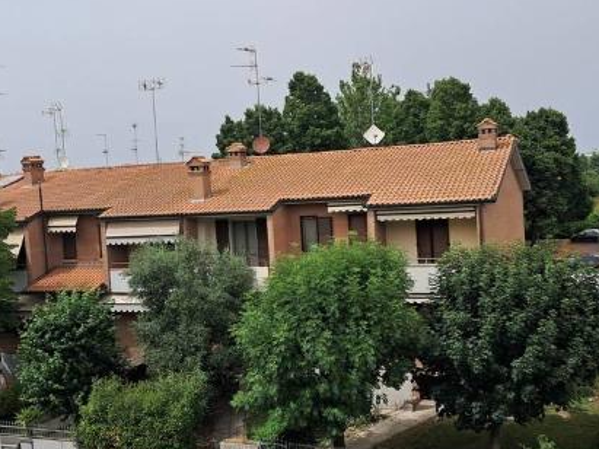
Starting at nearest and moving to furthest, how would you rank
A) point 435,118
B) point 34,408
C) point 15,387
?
point 34,408 → point 15,387 → point 435,118

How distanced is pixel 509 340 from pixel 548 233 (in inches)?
1558

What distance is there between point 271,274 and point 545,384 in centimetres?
710

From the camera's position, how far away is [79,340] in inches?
826

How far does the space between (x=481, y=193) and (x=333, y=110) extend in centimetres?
2912

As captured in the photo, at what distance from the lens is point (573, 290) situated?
16.7 meters

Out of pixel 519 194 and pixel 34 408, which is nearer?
pixel 34 408

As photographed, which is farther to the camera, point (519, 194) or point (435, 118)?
point (435, 118)

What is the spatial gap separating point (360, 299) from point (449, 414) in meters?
3.62

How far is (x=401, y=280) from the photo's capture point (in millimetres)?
17262

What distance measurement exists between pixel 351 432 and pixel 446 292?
6202mm

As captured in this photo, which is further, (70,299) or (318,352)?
(70,299)

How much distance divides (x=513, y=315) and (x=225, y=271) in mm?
9421

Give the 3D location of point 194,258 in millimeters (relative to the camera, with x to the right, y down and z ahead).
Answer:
(-3310, 1075, 22482)

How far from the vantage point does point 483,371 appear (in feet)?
53.0

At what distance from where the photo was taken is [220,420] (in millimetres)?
22802

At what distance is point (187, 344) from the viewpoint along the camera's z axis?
20895 mm

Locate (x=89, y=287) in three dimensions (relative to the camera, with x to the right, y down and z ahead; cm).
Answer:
(-796, 240, 2707)

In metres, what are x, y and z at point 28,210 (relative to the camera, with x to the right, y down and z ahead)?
(-11.42, -0.59, 29.96)

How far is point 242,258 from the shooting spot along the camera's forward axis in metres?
23.9

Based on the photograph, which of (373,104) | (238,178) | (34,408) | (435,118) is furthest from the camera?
(373,104)

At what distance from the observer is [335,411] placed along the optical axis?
1617 centimetres

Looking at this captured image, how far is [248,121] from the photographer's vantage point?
51777 millimetres
